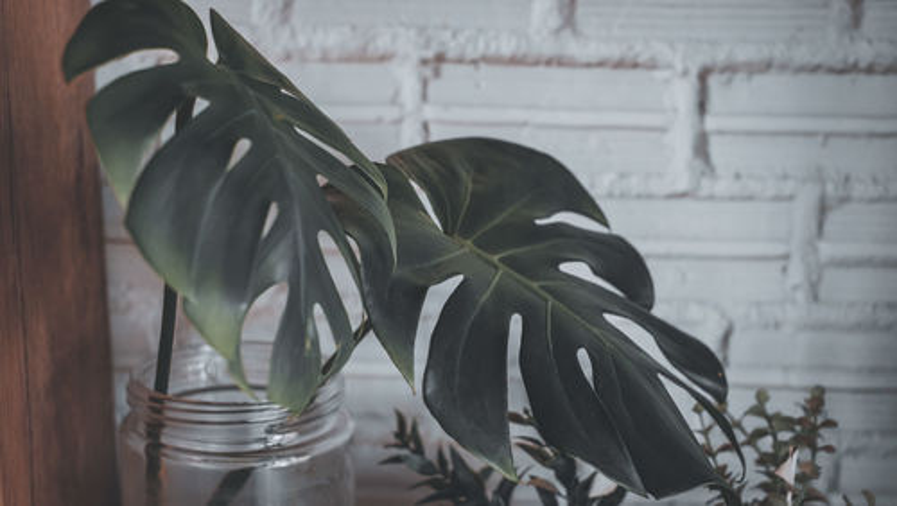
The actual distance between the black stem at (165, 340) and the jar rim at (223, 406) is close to 4.7 cm.
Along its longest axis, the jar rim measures 11.0 cm.
